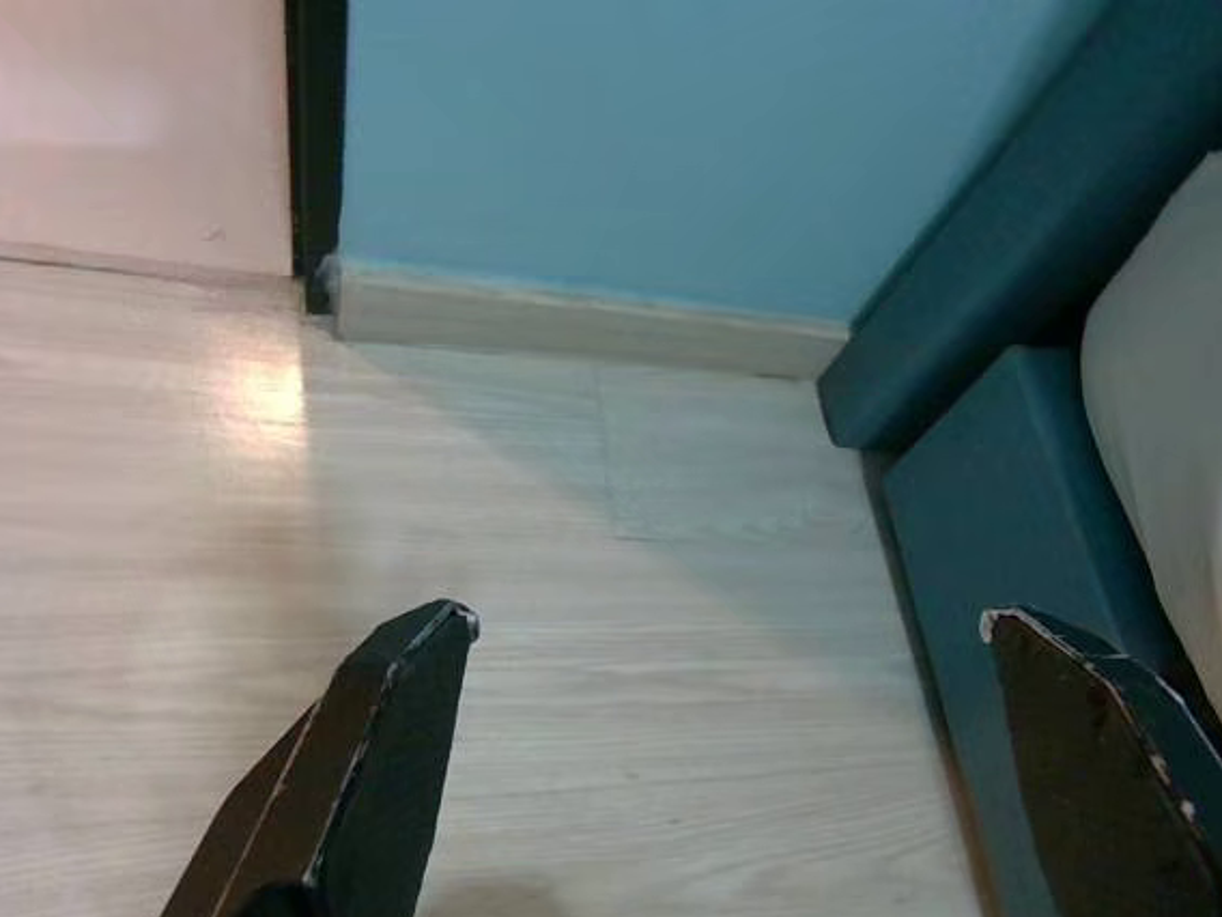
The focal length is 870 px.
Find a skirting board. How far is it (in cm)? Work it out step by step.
Location: (566, 326)
Edge pixels: (332, 300), (829, 360)
Apparent size = √((829 − 332)² + (360 − 300)²) = 501 px
Real size ≈ 45.7 cm
Depth = focal length × real size ÷ apparent size = 870 × 45.7 ÷ 501 = 79.4 cm
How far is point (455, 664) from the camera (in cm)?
10.5
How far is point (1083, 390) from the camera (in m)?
0.62
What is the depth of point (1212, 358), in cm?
49.8
